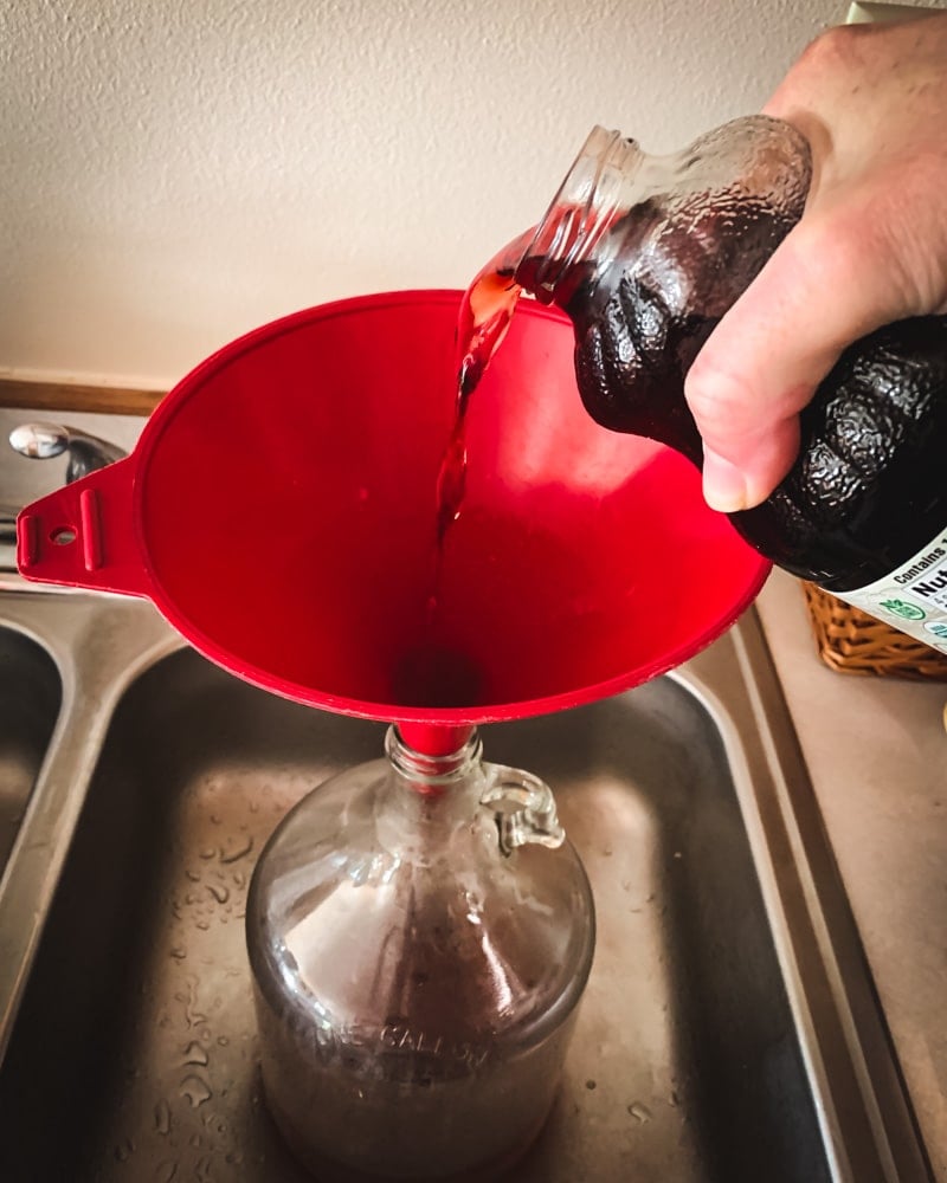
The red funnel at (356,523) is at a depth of 0.568 m.
